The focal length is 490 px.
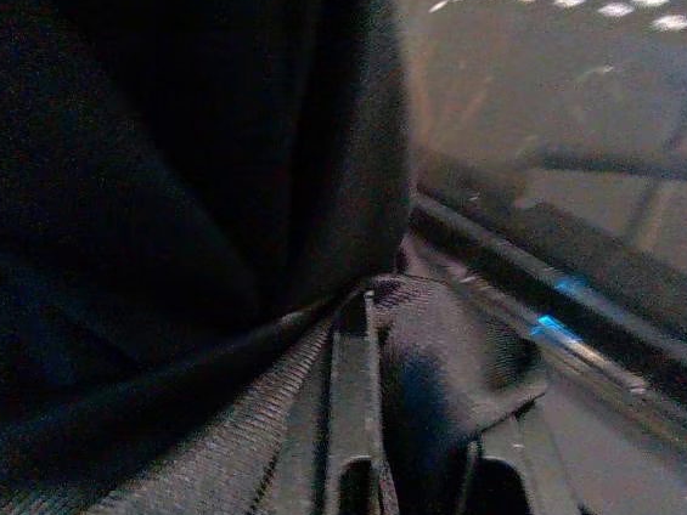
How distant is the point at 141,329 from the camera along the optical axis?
90mm

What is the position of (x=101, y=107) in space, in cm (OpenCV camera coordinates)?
(-3.2, -2.0, 6.5)

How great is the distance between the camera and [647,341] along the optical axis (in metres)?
0.214

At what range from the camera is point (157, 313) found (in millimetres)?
91

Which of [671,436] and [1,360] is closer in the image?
[1,360]

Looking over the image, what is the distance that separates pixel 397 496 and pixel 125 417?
0.047m

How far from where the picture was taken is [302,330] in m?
0.097

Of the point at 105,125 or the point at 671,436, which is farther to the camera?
the point at 671,436

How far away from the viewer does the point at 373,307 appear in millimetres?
90

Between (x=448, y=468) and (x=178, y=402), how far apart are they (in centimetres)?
4.8

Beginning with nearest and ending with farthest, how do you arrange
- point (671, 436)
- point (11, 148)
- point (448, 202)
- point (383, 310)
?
point (11, 148)
point (383, 310)
point (671, 436)
point (448, 202)

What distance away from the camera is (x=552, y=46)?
0.721ft

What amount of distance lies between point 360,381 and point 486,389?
1.9 cm

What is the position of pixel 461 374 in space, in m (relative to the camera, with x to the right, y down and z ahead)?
(0.018, 0.018, 0.075)

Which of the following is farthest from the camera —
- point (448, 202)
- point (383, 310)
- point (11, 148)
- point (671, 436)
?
point (448, 202)

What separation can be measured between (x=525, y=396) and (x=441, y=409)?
0.49 inches

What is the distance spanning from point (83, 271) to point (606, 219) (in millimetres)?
219

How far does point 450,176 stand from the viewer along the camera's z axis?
27.5cm

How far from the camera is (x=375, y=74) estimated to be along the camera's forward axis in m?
0.081

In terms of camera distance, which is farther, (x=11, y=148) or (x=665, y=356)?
(x=665, y=356)

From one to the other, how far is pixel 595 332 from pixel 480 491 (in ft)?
0.615

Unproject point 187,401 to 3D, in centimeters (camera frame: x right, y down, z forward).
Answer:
(-2.7, 2.5, 8.8)

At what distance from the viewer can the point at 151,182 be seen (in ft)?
0.236
